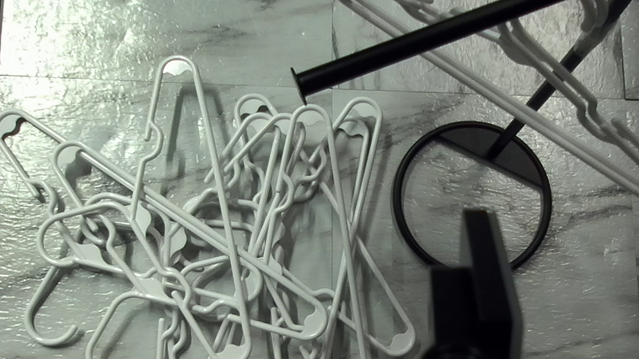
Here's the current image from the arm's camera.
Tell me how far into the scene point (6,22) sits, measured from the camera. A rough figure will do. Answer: Along the camera's viewing axis, point (6,22) is 696mm out.
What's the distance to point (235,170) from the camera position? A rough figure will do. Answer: Point (235,170) appears at a camera distance of 664mm.
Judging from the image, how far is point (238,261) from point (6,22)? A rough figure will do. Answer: Going straight from point (238,261) to point (6,22) covers 317mm.
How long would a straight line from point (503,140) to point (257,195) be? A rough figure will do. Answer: A straight line from point (503,140) to point (257,195) would be 249mm long.
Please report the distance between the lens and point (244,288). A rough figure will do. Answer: Looking through the camera, point (244,288) is about 639mm away.
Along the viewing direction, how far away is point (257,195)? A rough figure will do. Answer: The distance from the camera to point (257,195) comes out to 655mm.
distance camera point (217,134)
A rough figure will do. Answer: The picture puts point (217,134) at a depth of 677mm.
